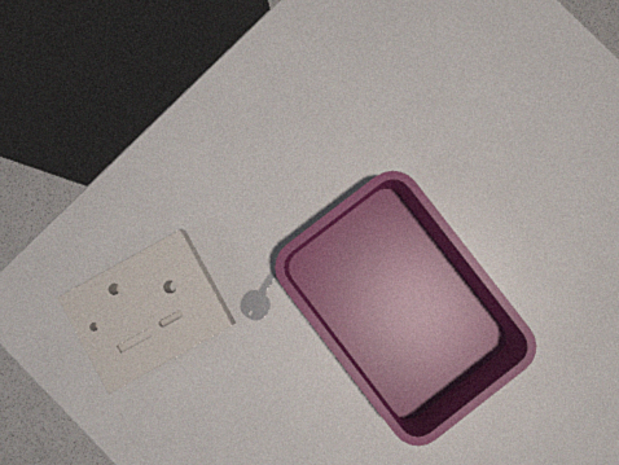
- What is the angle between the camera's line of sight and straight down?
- 5°
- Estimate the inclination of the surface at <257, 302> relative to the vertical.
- 90°
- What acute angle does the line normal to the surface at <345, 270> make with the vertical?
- 0°
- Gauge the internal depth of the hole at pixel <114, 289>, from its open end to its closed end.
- 1.7 cm
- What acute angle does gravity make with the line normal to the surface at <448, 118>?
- 0°
